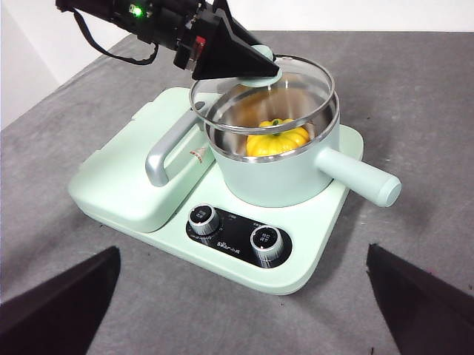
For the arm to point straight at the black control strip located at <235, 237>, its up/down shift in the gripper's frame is 5 in down.
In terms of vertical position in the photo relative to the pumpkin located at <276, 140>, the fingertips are further down.
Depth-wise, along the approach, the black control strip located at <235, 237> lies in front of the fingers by 9 in.
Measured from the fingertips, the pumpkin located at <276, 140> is 11 in away.
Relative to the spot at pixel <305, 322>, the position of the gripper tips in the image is higher.
